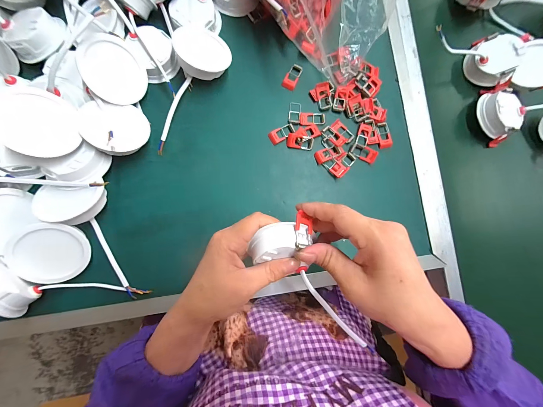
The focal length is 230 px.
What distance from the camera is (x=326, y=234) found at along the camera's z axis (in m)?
0.231

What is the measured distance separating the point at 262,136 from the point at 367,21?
0.193 m

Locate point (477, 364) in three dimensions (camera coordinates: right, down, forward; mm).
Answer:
(156, 122, 175)

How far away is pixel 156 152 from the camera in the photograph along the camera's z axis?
0.308 meters

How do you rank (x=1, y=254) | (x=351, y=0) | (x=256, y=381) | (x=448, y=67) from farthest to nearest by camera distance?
(x=448, y=67) → (x=351, y=0) → (x=1, y=254) → (x=256, y=381)

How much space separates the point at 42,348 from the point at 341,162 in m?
1.468

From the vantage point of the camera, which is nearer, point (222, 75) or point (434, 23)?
point (222, 75)

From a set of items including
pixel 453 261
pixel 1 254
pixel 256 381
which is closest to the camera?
pixel 256 381

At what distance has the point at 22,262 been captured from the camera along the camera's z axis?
0.252 m

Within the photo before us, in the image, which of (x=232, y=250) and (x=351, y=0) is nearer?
(x=232, y=250)

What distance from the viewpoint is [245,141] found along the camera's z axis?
1.050 ft

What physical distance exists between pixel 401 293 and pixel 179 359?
203 mm

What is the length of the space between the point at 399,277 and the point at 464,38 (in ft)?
1.491

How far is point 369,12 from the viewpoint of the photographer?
0.946ft

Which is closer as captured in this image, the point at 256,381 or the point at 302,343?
the point at 256,381

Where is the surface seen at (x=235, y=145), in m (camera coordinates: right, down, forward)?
(-0.050, -0.080, 0.318)

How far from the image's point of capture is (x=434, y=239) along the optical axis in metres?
0.326

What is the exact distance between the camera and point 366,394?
197mm

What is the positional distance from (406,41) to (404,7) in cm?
5.4

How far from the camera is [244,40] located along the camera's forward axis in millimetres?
338

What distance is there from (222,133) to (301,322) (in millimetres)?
270

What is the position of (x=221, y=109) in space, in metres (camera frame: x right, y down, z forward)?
(-0.067, -0.128, 0.313)

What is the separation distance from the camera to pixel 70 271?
27.0 centimetres
